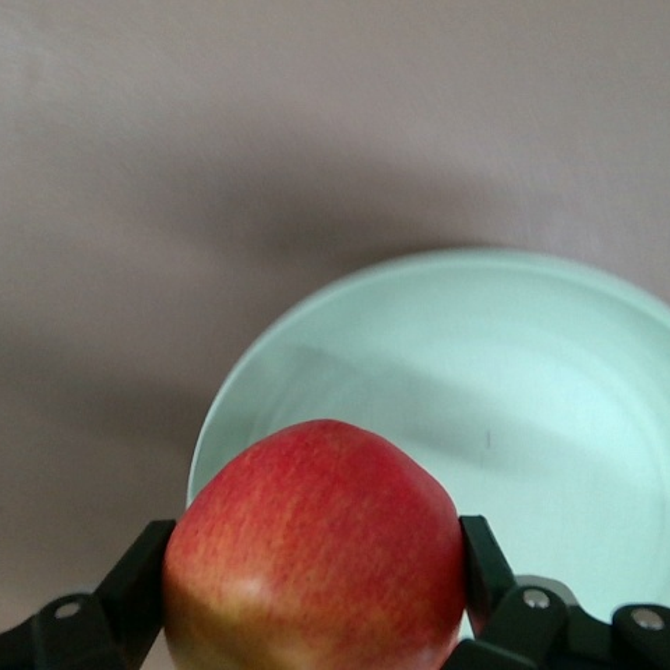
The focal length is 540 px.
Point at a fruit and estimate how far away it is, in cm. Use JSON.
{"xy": [317, 554], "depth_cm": 11.5}
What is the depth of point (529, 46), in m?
0.19
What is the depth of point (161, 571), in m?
0.14
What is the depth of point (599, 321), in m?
0.20
